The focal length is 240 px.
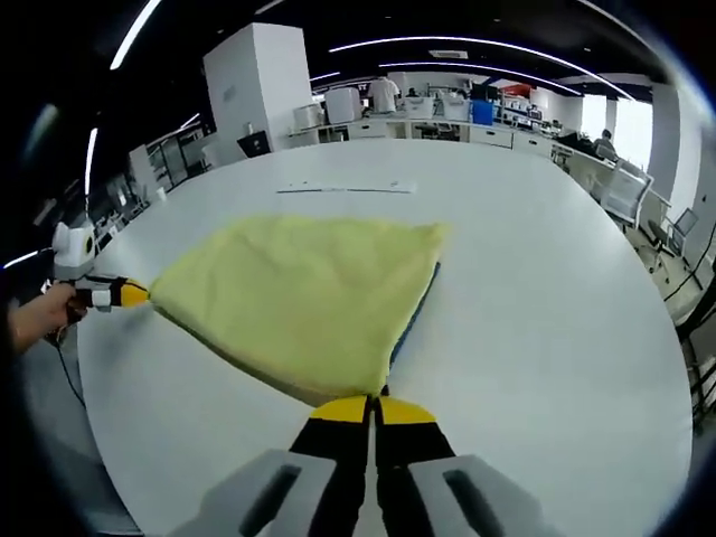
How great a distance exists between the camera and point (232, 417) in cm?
13.0

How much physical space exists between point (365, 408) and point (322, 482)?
0.052 metres

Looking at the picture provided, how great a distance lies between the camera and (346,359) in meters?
0.141

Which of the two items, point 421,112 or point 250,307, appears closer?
point 250,307

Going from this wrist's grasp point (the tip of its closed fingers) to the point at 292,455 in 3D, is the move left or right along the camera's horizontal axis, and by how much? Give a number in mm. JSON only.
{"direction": "left", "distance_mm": 36}

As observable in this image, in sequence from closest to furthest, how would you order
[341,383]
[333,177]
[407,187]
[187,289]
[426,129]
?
1. [341,383]
2. [187,289]
3. [407,187]
4. [333,177]
5. [426,129]

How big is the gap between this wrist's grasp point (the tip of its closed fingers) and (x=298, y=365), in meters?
0.059

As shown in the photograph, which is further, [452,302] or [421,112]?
[421,112]

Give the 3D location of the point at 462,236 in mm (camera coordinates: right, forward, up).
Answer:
(110, 260, 60)

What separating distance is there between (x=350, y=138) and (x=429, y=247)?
230.6 cm

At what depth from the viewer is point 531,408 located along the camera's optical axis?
0.114 meters

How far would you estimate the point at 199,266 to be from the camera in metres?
0.265

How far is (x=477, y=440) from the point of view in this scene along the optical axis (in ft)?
0.357

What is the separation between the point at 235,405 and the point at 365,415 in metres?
0.111

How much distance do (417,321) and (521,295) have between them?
0.343ft

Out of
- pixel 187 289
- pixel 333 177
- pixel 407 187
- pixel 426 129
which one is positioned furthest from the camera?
pixel 426 129

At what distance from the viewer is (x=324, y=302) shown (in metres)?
0.183

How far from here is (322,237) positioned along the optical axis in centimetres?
27.4

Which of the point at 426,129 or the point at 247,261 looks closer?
the point at 247,261

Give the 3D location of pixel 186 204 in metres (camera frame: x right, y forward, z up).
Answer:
(-0.683, 0.639, 0.308)

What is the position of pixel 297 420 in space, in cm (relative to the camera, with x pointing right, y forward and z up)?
(-4.7, 13.0, -8.7)

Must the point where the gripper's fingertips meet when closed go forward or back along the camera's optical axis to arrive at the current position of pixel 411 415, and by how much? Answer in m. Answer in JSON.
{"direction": "back", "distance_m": 0.037}

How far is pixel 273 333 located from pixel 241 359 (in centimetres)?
3.7

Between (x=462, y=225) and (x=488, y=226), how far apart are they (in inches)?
1.42

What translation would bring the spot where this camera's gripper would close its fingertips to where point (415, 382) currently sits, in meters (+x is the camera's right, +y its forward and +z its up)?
(0.019, 0.017, -0.007)

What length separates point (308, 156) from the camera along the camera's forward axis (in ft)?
2.426

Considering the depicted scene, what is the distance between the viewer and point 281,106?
2.103m
